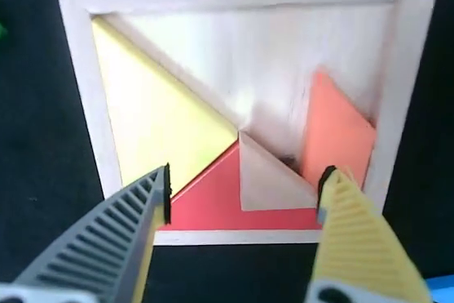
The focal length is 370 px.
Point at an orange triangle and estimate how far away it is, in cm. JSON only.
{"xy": [337, 134], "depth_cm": 15.6}
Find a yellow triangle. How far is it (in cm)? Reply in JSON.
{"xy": [153, 118], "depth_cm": 15.8}
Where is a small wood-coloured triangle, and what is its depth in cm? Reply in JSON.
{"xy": [267, 179], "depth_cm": 16.6}
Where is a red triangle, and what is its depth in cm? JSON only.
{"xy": [210, 203], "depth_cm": 17.3}
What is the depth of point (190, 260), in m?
0.199
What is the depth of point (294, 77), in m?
0.150
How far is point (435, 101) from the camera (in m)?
0.155
